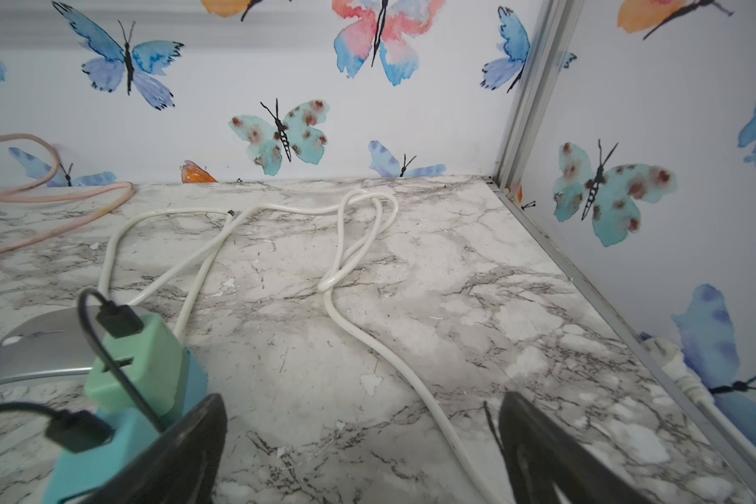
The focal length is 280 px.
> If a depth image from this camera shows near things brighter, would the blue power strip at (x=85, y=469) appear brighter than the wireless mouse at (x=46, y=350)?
Yes
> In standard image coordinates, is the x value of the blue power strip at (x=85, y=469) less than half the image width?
Yes
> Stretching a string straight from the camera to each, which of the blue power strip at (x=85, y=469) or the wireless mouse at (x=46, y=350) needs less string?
The blue power strip
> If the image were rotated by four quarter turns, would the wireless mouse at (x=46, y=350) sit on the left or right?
Left
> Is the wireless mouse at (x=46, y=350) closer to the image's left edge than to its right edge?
Yes
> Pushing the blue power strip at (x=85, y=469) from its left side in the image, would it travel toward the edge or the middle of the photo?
The middle
